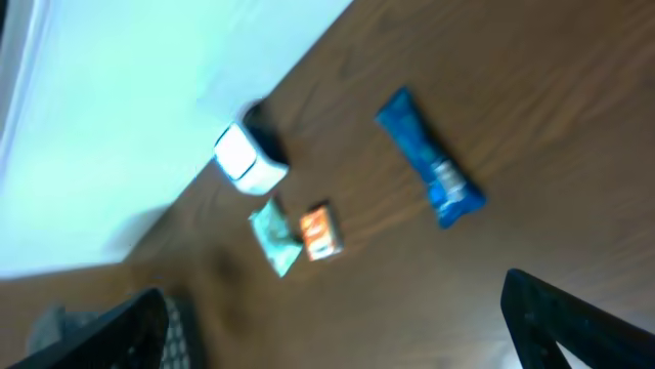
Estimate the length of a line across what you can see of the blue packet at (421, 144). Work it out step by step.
True span ≈ 18.5 cm
Endpoints: (392, 96), (463, 213)
Span in the image = √((463 − 392)² + (213 − 96)²) = 137 px
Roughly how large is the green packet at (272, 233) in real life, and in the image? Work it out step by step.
True span ≈ 11.3 cm
Endpoints: (259, 211), (292, 264)
Span in the image = √((292 − 259)² + (264 − 211)²) = 62 px
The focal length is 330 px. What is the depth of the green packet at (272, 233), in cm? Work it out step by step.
Distance = focal length × true span / span in the image = 330 × 11.3 / 62 = 60.1 cm
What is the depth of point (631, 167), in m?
0.320
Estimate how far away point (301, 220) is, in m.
0.597
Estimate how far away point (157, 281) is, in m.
0.946
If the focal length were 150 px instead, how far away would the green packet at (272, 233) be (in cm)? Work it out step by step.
Distance = focal length × true span / span in the image = 150 × 11.3 / 62 = 27.3 cm
